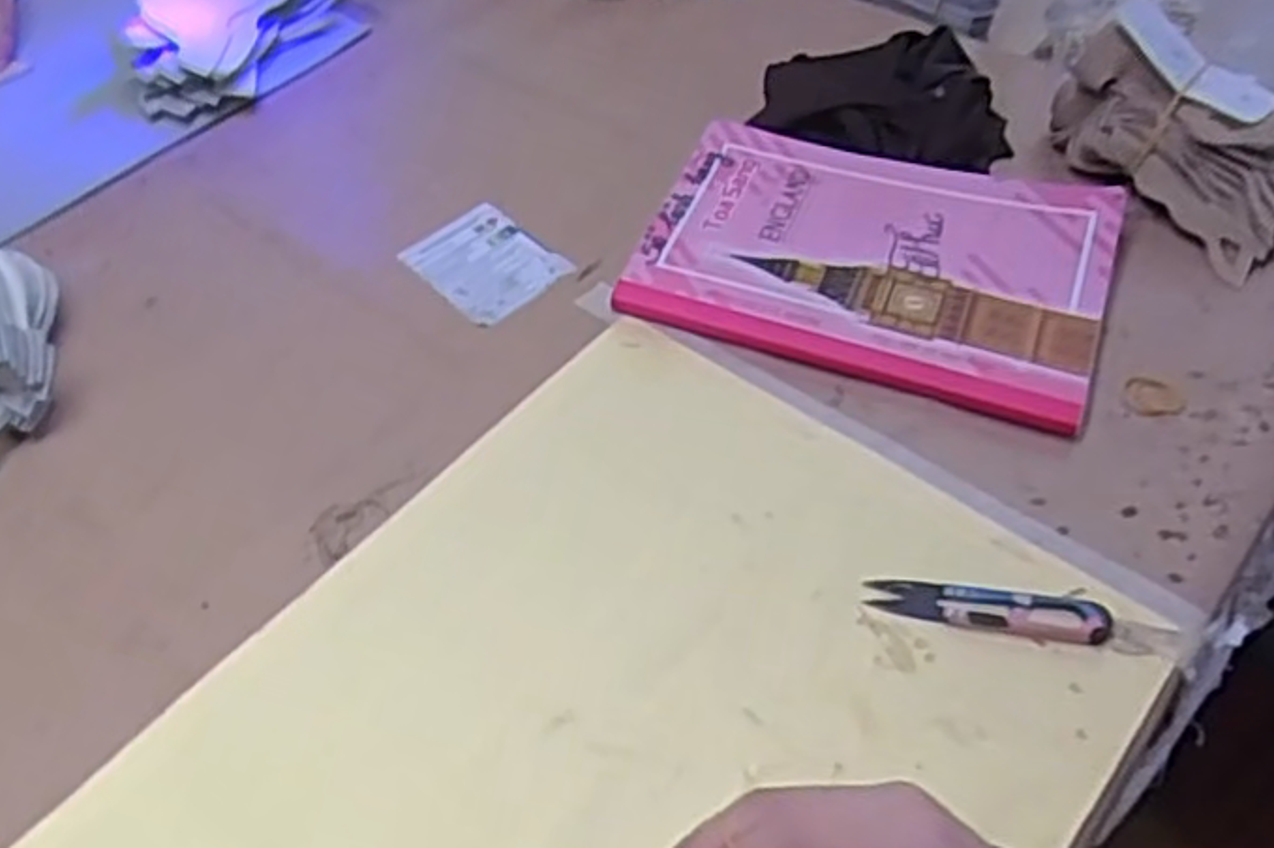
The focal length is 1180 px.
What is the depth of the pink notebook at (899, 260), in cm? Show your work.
Endpoints: (646, 227), (1104, 318)
Physical span ≈ 26.9 cm
Span in pixels = √((1104 - 646)² + (318 - 227)²) = 467 px
Depth = focal length × physical span / span in pixels = 1180 × 26.9 / 467 = 68.0 cm
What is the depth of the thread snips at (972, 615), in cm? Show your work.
Endpoints: (867, 597), (1113, 627)
Physical span ≈ 11.1 cm
Span in pixels = √((1113 - 867)² + (627 - 597)²) = 248 px
Depth = focal length × physical span / span in pixels = 1180 × 11.1 / 248 = 52.8 cm
